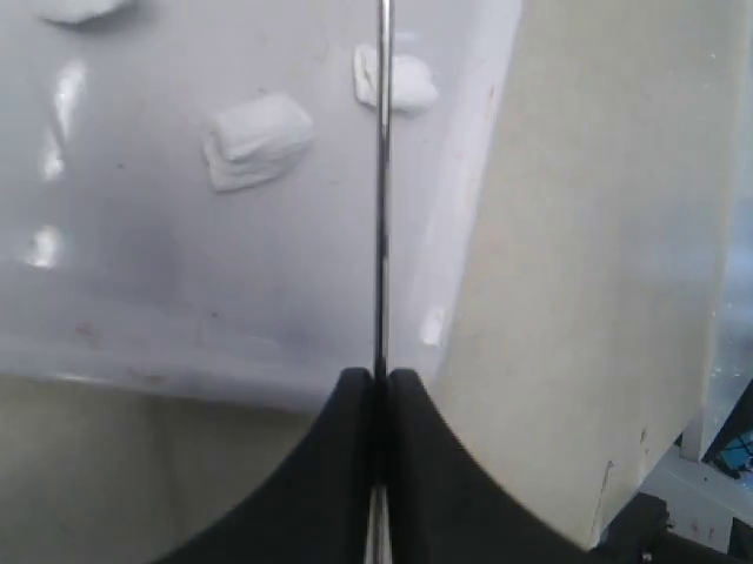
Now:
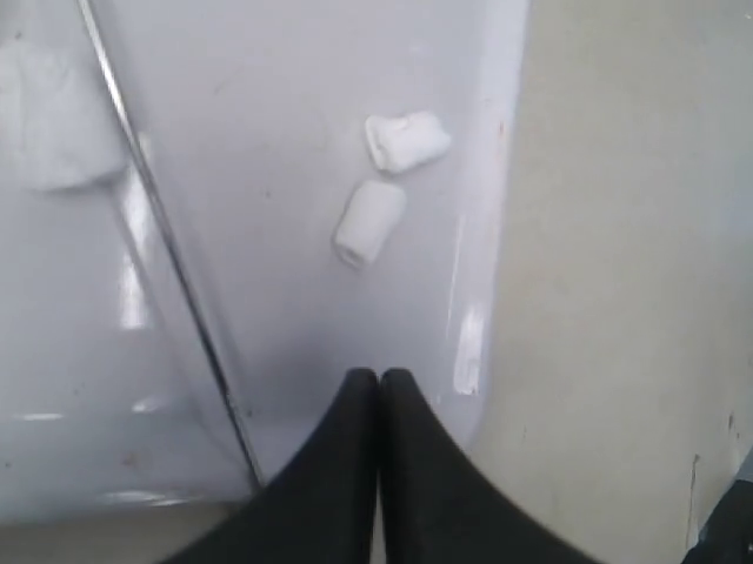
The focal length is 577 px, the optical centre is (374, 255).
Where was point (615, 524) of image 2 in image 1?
[535, 511]
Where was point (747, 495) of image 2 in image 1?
[649, 506]
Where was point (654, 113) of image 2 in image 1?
[619, 124]
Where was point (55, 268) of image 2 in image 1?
[30, 99]
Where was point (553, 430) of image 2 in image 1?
[494, 406]
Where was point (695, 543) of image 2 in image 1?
[596, 542]
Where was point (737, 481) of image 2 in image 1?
[639, 493]
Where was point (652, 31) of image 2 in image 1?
[627, 45]
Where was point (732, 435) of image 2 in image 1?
[641, 448]
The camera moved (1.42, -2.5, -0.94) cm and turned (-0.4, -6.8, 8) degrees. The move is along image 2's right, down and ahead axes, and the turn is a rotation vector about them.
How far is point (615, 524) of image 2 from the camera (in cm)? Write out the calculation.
Match in image 1: (535, 511)
Lens distortion: small
Without the rotation = (535, 511) rotated by (0.4, 6.8, -8) degrees = (647, 487)
Disparity in y = 487 - 524 = -37 px
Pixels from centre = 487 - 255 = 232 px
Depth = (focal length * move down - pixels from centre * move ahead) / disparity = (577 * (-2.5) - 232 * (-0.94)) / (-37) = (-1442.5 - (-218.08)) / (-37) = -1224.42 / (-37) = 33.1 cm
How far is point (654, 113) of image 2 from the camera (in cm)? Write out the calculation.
Match in image 1: (619, 124)
Lens distortion: small
Without the rotation = (619, 124) rotated by (0.4, 6.8, -8) degrees = (682, 72)
Disparity in y = 72 - 113 = -41 px
Pixels from centre = 72 - 255 = -183 px
Depth = (focal length * move down - pixels from centre * move ahead) / disparity = (577 * (-2.5) - (-183) * (-0.94)) / (-41) = (-1442.5 - 172.02) / (-41) = -1614.52 / (-41) = 39.4 cm
